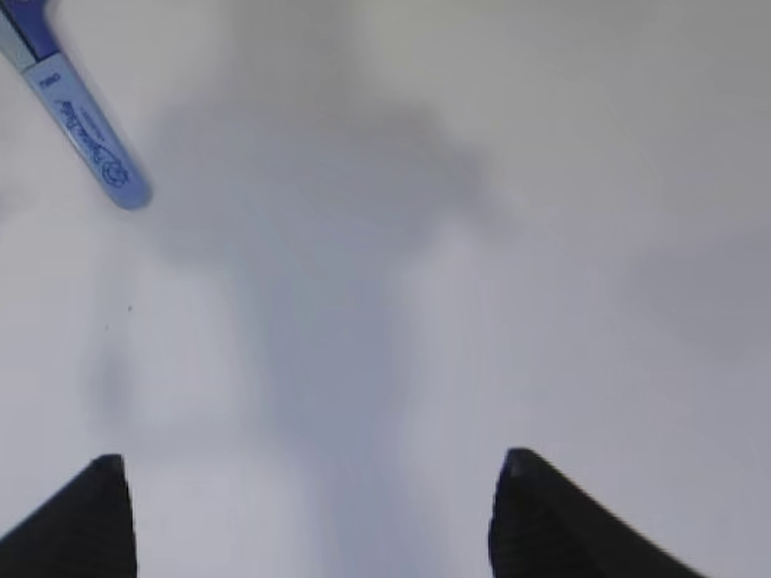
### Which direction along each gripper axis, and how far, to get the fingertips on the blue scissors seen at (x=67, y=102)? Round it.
left: 4 inches; up: 1 inch; forward: 8 inches

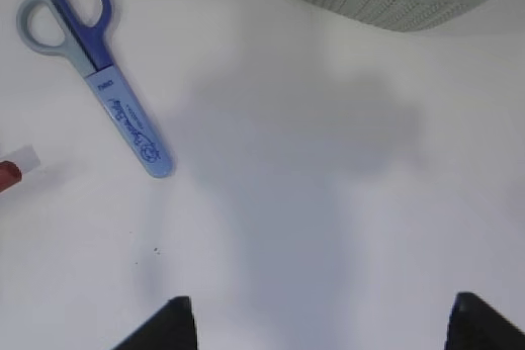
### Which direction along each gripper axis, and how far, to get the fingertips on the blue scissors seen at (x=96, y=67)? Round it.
left: 5 inches; up: 1 inch; forward: 8 inches

